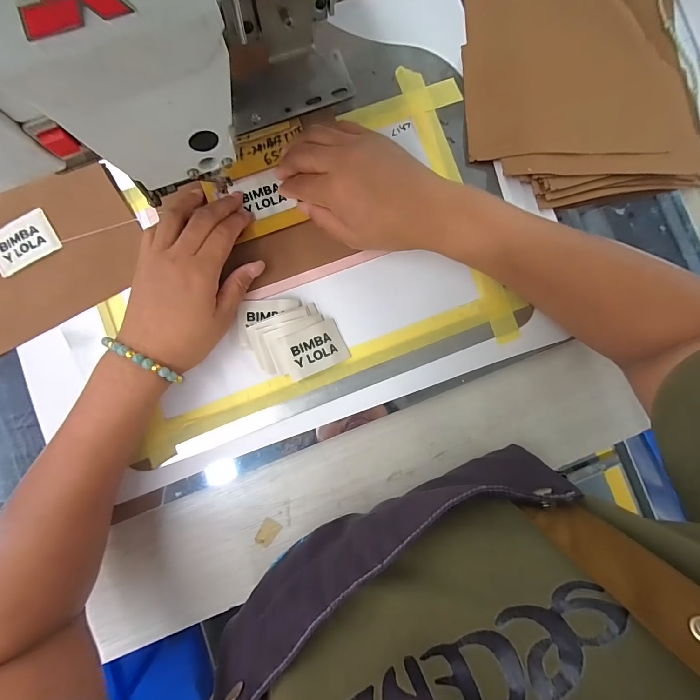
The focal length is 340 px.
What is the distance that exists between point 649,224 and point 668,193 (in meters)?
0.03

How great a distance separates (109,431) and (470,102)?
1.395 ft

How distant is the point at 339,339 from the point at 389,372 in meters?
0.06

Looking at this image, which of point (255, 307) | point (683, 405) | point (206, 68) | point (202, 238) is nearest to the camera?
point (206, 68)

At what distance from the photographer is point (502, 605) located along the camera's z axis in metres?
0.18

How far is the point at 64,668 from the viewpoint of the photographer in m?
0.22

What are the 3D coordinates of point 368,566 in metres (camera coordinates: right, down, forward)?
(0.011, 0.124, 0.193)

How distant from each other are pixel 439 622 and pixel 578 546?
0.279ft

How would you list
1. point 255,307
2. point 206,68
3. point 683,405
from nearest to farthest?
point 206,68, point 683,405, point 255,307

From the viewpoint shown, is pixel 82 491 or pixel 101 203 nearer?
pixel 82 491

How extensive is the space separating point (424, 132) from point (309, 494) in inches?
14.45

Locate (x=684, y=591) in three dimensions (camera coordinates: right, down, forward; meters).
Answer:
(0.148, 0.107, 0.148)

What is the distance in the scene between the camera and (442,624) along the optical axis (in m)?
0.18

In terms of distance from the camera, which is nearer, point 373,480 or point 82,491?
point 82,491

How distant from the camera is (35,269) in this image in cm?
30.5

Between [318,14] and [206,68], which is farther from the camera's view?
[318,14]

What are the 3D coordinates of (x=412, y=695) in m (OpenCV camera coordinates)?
(0.029, 0.161, 0.157)

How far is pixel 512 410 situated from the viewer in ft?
1.09

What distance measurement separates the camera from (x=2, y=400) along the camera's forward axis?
0.30 m

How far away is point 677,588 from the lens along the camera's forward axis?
15.0cm

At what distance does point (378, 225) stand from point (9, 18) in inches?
7.99

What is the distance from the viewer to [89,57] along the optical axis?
0.13 m

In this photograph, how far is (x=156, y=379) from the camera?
0.835 ft
